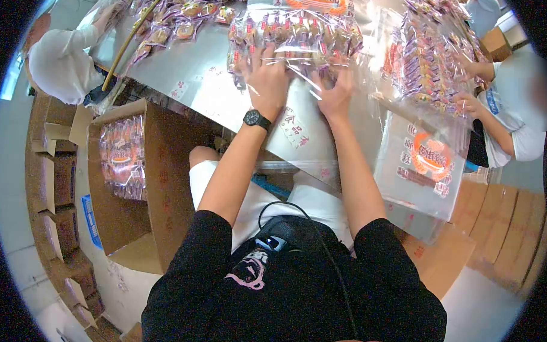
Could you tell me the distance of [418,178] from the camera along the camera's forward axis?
401 millimetres

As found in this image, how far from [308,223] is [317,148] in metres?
0.200

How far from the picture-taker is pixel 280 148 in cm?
42.0

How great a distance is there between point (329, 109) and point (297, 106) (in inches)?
3.13

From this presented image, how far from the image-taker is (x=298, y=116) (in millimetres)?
412

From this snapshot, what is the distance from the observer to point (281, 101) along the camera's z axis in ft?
1.257

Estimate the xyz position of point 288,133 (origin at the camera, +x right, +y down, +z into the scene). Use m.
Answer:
(0.034, -0.084, 0.414)

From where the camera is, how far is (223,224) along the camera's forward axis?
12.20 inches

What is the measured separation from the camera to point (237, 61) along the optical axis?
0.336 metres

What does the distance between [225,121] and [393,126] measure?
42.1 centimetres

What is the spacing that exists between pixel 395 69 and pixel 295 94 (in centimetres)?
32.2

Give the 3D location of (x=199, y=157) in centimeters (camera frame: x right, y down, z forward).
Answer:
(-23.1, -4.3, 54.9)

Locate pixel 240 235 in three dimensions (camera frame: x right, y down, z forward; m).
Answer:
(-0.088, 0.174, 0.475)

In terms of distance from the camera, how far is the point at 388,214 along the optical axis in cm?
42.7

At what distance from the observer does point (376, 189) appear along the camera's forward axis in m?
0.311

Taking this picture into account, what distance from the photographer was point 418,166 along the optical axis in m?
0.398
